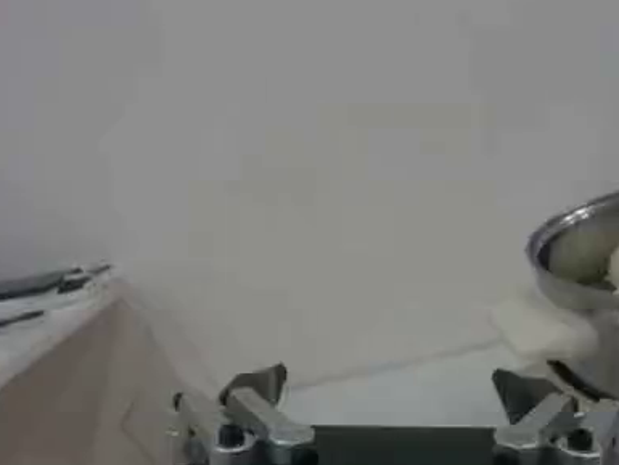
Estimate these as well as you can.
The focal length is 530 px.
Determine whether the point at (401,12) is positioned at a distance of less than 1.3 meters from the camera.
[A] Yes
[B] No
A
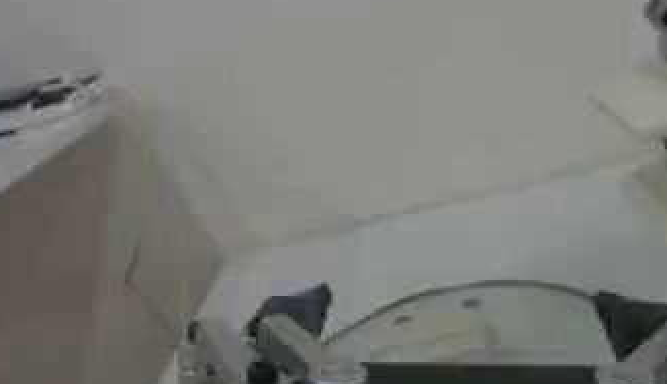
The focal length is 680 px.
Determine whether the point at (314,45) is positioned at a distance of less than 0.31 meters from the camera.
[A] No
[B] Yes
A
